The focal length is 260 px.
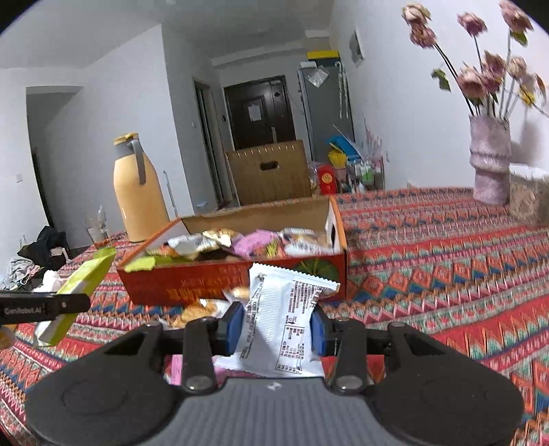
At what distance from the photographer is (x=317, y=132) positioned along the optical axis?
2819mm

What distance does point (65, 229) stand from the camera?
3108mm

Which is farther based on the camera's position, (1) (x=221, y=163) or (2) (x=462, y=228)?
(1) (x=221, y=163)

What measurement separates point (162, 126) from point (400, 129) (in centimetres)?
244.9

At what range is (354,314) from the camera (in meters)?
0.275

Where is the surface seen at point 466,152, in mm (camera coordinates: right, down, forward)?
(741, -369, 738)

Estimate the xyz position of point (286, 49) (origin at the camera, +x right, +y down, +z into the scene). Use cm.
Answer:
(19.6, -350.1, 350.5)

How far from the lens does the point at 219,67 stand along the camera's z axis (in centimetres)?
386.3

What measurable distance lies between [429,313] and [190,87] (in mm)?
3710

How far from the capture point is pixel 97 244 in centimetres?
68.3

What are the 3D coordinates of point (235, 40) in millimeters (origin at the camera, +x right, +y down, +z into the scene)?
(-648, -3331, 3062)

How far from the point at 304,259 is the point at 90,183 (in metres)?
3.732

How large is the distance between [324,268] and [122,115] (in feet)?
10.839

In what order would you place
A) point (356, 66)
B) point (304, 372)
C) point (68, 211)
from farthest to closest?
point (68, 211) > point (356, 66) > point (304, 372)

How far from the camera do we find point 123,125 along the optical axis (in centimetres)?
246.2

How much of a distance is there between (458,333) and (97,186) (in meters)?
3.815

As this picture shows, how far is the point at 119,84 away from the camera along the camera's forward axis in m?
2.219

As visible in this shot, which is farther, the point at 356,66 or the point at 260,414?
the point at 356,66

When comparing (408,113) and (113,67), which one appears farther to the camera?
(113,67)

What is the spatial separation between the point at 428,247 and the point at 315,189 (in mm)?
1608

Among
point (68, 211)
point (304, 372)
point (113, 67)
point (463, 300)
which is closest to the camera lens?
point (304, 372)

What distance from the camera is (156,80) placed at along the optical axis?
2.232m

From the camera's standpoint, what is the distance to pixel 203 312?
0.294m
